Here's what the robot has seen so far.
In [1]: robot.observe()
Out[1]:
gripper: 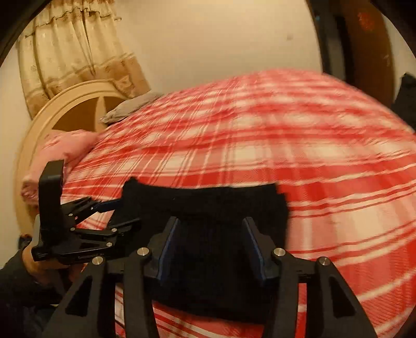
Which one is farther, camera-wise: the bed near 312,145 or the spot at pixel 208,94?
The farther one is the spot at pixel 208,94.
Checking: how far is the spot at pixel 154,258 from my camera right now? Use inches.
That's 3.1 in.
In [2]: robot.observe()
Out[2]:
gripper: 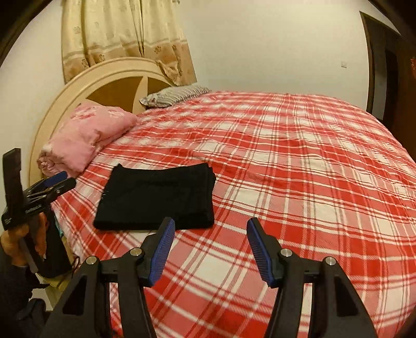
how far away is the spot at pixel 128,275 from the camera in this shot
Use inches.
It's 2.2 in away.
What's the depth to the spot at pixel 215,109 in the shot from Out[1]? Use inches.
About 22.8 in.
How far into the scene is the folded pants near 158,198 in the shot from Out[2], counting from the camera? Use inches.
The folded pants near 158,198 in the shot from Out[2] sits about 12.1 in away.
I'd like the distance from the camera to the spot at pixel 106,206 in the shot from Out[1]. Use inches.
8.7 in.
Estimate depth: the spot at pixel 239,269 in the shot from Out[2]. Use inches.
Maybe 8.2 in.
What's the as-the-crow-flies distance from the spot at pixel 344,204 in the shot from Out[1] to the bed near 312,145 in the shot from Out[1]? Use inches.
It comes to 6.1 in.
